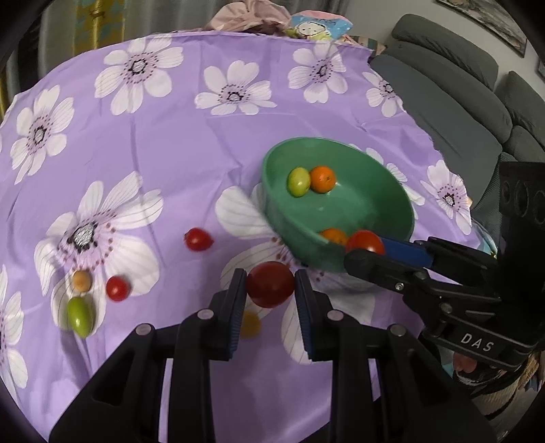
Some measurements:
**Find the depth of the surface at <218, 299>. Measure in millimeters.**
It's roughly 90 millimeters from the lens.

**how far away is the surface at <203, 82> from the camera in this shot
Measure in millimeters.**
That's 455 millimeters.

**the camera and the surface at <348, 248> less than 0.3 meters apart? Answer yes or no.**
Yes

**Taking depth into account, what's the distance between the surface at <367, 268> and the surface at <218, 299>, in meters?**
Just about 0.08 meters.

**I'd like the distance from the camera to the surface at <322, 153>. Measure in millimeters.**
Roughly 312 millimeters.

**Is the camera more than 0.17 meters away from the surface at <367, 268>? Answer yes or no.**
No

